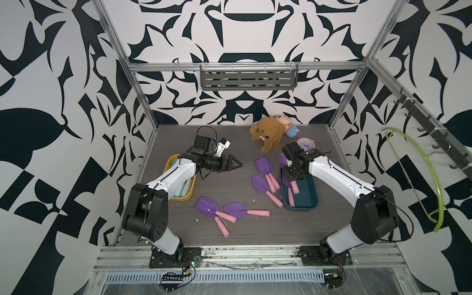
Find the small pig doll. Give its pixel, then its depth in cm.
(292, 130), 111.9 cm
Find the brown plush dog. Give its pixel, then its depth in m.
(269, 130), 0.970 m
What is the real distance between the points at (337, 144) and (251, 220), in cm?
76.1
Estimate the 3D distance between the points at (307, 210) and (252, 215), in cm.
26.2
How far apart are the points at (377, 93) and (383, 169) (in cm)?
36.0
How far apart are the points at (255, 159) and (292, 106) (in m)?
0.442
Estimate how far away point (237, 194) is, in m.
0.935
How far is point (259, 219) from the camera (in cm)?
85.8
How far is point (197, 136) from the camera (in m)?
0.717
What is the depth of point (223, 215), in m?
0.856
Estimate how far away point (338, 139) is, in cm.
122.3
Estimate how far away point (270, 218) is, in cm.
85.5
